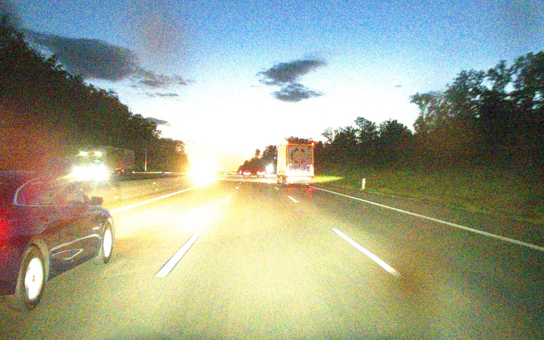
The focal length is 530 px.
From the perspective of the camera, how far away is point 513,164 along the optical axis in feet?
103

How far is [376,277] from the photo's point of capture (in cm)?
776

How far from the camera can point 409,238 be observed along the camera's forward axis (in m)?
12.6

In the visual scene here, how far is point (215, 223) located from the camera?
15.4m

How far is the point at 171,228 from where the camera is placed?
46.0 ft

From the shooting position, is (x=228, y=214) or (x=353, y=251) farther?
(x=228, y=214)

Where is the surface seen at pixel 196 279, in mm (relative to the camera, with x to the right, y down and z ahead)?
(-1065, 1477, 7480)

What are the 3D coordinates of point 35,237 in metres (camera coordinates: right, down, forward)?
(-2.52, 0.69, 5.62)

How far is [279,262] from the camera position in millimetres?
8823

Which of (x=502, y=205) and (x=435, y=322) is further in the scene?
(x=502, y=205)

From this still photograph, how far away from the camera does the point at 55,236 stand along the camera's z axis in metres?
6.09

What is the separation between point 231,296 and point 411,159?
4950 cm

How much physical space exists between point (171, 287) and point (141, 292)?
432mm

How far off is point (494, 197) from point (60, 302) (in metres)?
24.6

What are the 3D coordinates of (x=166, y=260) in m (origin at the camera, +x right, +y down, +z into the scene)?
(-1.80, 1.48, 9.01)

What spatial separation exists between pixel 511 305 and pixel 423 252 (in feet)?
13.8

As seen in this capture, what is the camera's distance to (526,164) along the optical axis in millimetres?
30540

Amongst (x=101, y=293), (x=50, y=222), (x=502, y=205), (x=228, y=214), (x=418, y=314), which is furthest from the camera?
(x=502, y=205)

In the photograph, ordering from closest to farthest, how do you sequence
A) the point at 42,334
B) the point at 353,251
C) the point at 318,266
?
the point at 42,334 → the point at 318,266 → the point at 353,251

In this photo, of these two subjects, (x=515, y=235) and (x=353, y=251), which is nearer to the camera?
(x=353, y=251)

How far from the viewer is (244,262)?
351 inches

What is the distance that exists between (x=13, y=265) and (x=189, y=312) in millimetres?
1837

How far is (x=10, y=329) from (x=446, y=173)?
37955 mm
